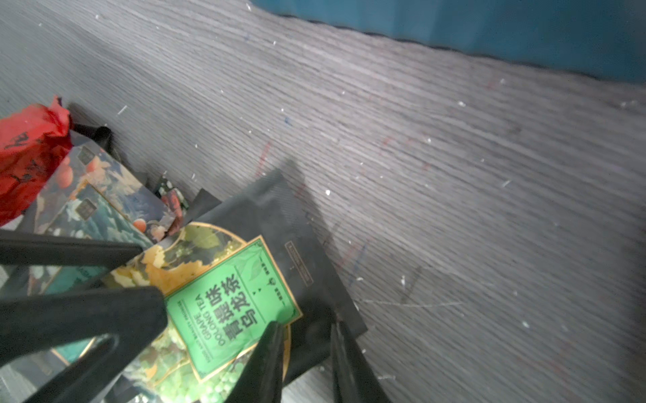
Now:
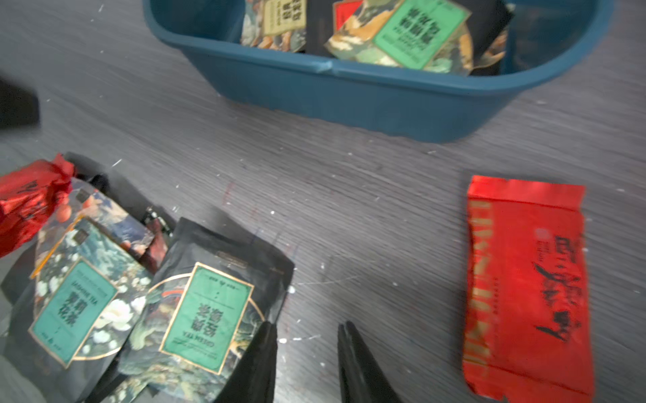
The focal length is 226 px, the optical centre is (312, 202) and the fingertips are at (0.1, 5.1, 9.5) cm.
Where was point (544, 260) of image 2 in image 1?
out of view
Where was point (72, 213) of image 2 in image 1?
[74, 177]
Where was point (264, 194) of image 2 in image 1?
[316, 164]
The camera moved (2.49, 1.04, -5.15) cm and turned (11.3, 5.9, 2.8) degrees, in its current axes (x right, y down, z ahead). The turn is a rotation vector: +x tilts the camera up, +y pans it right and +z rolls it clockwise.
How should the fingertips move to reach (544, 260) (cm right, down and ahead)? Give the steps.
Same point in image 1: out of view, so can't triangulate
Depth ≈ 11.5 cm
Right of the camera ≈ 11.9 cm
Down from the camera ≈ 2.7 cm
Offset = (right, down, depth) - fingertips = (11.9, 2.7, 11.5) - (0.1, 5.1, 9.5) = (11.8, -2.4, 2.0) cm
Between the fingers? no
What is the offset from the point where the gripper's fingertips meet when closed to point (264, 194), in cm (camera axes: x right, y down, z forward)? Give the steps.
Same point in image 1: (316, 164)
Lens distortion: small
With the camera's turn undone = (316, 164) rotated by (-11.3, -5.9, -2.8) degrees = (292, 209)
Parallax in x = 292 - 264 = 28 px
Pixels from centre = 292 - 312 = -20 px
Depth = (focal length * move right - pixels from centre * move ahead) / parallax = (226 * 2.49 - (-20) * (-5.15)) / 28 = (562.74 - 103) / 28 = 459.74 / 28 = 16.4 cm
Right of the camera = (x - centre x) * depth / focal length = (264 - 312) * 16.4 / 226 = -3.5 cm
Down from the camera = (y - centre y) * depth / focal length = (194 - 202) * 16.4 / 226 = -0.6 cm
Offset = (right, down, depth) - fingertips = (-3.5, -0.6, 16.4) - (0.1, 5.1, 9.5) = (-3.6, -5.7, 6.9) cm
Between the fingers? no
